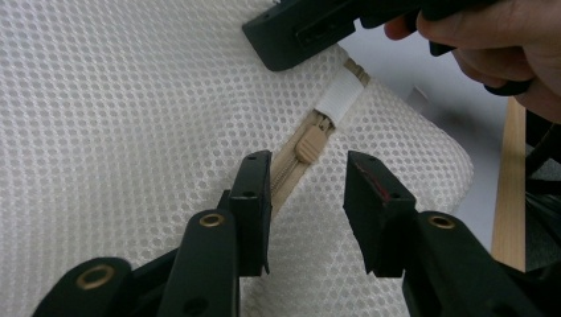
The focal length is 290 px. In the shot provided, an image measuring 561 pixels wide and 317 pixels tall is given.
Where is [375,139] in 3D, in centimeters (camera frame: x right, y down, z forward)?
(4.6, -0.9, 13.9)

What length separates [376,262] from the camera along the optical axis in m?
0.074

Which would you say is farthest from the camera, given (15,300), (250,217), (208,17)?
(208,17)

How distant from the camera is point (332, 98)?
0.140 meters

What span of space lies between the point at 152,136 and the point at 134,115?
0.012 m

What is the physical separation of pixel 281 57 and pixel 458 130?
14.2cm

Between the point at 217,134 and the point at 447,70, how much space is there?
0.196 metres

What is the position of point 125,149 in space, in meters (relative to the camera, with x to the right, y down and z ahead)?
(-0.066, -0.004, 0.120)

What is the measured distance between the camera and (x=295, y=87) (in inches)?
5.37

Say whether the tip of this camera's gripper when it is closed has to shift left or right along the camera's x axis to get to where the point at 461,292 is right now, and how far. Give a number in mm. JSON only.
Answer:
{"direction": "right", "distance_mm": 21}

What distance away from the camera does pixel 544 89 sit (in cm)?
13.3

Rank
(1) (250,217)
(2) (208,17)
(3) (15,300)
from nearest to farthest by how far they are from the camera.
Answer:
(1) (250,217) < (3) (15,300) < (2) (208,17)

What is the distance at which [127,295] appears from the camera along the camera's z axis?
0.052 m

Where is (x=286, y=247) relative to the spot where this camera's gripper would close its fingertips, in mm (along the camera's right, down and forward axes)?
(-7, 31, 9)

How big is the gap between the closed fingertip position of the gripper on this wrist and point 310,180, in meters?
0.019

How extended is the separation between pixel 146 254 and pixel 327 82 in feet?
0.352

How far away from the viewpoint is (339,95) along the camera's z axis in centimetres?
14.0

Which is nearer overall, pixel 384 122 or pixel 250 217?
pixel 250 217

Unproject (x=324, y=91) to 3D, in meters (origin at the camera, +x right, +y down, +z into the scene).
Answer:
(0.021, -0.032, 0.139)

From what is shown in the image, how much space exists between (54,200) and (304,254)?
102mm

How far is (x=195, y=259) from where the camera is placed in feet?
0.179

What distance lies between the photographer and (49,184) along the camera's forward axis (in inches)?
4.35

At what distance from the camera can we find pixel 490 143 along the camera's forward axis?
0.635 feet

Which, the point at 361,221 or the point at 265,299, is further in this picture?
the point at 265,299

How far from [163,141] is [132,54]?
0.040 metres

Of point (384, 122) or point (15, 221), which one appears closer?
point (15, 221)

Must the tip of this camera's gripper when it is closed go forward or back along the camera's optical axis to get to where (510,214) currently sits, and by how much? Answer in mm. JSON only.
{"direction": "forward", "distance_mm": 54}
